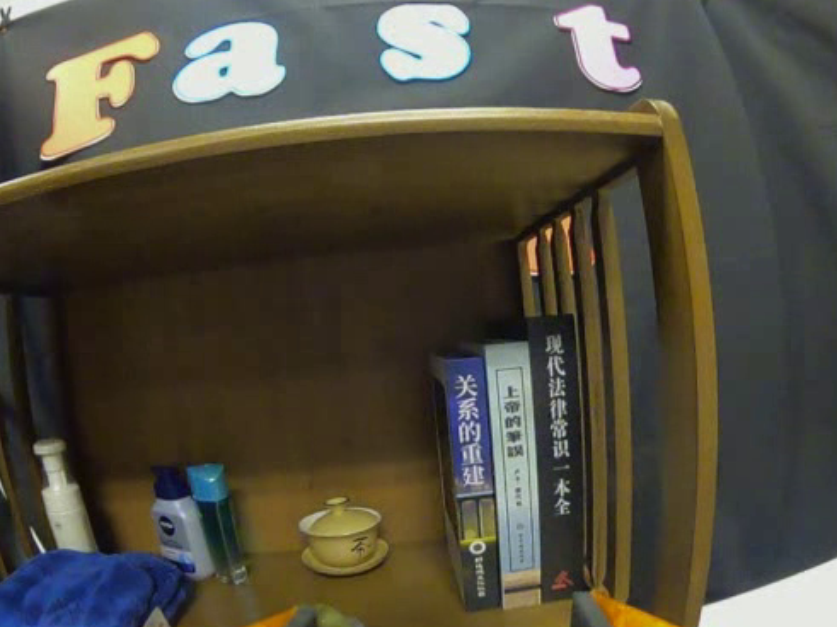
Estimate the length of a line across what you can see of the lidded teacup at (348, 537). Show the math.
Actual span ≈ 8.9 cm
Opposite edges: (302, 537), (386, 537)
Span in the image = 386 - 302 = 84 px
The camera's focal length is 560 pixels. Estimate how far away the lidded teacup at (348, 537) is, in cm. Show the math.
Distance = focal length × actual span / span in the image = 560 × 8.9 / 84 = 59.3 cm
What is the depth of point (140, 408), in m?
0.619
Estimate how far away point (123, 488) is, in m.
0.627
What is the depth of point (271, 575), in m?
0.579
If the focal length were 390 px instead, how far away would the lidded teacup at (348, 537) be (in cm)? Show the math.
Distance = focal length × actual span / span in the image = 390 × 8.9 / 84 = 41.3 cm
